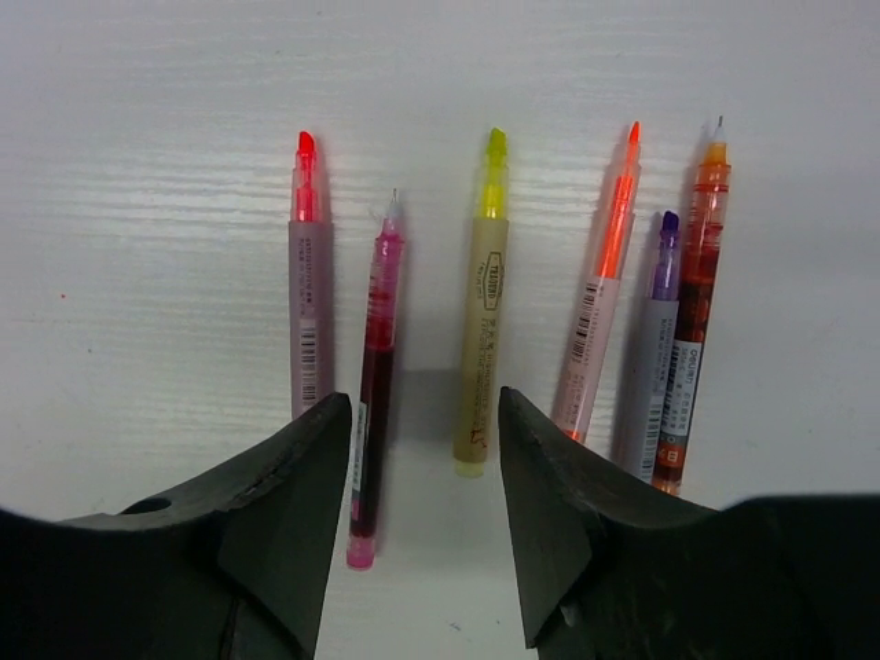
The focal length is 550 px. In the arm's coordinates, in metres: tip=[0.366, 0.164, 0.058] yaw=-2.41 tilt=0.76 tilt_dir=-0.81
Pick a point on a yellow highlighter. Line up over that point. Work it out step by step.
Yellow highlighter: at (490, 220)
Going straight down, the gripper lands at: (429, 384)
Offset right in the picture ~ 0.019 m
Offset up in the picture ~ 0.050 m
Picture right, in the arm's axes = (cos(yaw), sin(yaw)) = (cos(-2.41), sin(-2.41)) = (-0.744, -0.668)
Picture up, in the arm's axes = (-sin(yaw), cos(yaw)) = (0.668, -0.744)
Move = offset right * picture right + offset up * picture up = 0.019 * (-0.744, -0.668) + 0.050 * (0.668, -0.744) = (0.019, -0.050) m
Target = tip + move = (0.366, 0.164) + (0.019, -0.050) = (0.385, 0.114) m
Distance to move = sqrt(0.019**2 + (-0.050)**2) = 0.053 m
Already lined up (within 0.02 m)? 0.053 >= 0.02, so no
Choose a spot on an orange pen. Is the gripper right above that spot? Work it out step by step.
Orange pen: at (579, 384)
Going straight down, the gripper lands at: (429, 384)
Offset right in the picture ~ 0.048 m
Offset up in the picture ~ 0.000 m
Picture right, in the arm's axes = (cos(yaw), sin(yaw)) = (cos(-2.41), sin(-2.41)) = (-0.744, -0.668)
Picture up, in the arm's axes = (-sin(yaw), cos(yaw)) = (0.668, -0.744)
Move = offset right * picture right + offset up * picture up = 0.048 * (-0.744, -0.668) + 0.000 * (0.668, -0.744) = (-0.036, -0.032) m
Target = tip + move = (0.366, 0.164) + (-0.036, -0.032) = (0.330, 0.132) m
Distance to move = sqrt((-0.036)**2 + (-0.032)**2) = 0.048 m
Lined up (within 0.02 m)? 0.048 >= 0.02, so no
